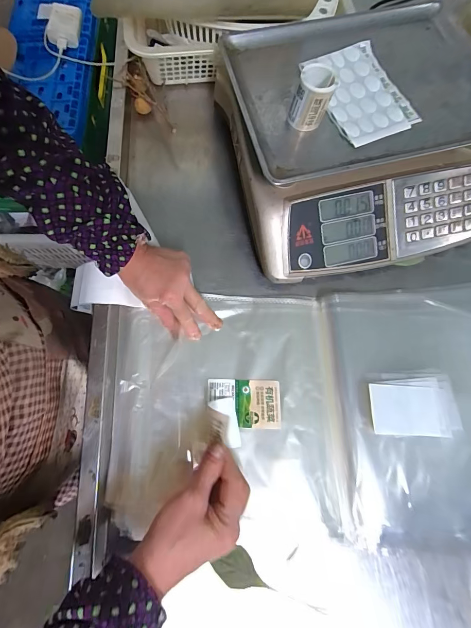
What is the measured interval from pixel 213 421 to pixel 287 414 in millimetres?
102

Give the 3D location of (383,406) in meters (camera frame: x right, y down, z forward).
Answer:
(0.172, 0.103, 0.435)

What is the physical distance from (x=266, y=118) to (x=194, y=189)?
0.151m

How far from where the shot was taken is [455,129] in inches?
16.64

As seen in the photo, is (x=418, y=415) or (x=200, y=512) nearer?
(x=200, y=512)

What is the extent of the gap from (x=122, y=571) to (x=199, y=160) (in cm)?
50.8

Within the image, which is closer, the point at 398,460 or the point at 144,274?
the point at 144,274

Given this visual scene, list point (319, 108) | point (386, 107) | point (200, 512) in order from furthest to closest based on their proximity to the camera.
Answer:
1. point (386, 107)
2. point (319, 108)
3. point (200, 512)

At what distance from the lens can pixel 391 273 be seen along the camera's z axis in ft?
1.642

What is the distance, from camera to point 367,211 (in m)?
0.439

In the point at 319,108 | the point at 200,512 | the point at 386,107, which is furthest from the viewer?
the point at 386,107

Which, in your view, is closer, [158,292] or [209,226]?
[158,292]

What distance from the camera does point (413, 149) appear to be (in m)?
0.398

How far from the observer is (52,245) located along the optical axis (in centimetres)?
70.2

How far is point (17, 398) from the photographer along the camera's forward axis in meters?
0.321

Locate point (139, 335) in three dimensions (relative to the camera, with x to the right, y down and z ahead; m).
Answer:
(-0.129, 0.024, 0.430)

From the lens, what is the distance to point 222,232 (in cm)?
48.7

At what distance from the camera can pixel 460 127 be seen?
0.424 meters

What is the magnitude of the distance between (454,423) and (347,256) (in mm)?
238

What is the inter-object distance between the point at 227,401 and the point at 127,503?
158 millimetres

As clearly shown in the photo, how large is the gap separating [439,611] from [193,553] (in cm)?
29.5

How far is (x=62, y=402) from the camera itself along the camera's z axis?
1.399 ft

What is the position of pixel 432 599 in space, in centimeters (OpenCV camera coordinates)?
(20.6, 29.9, 43.1)
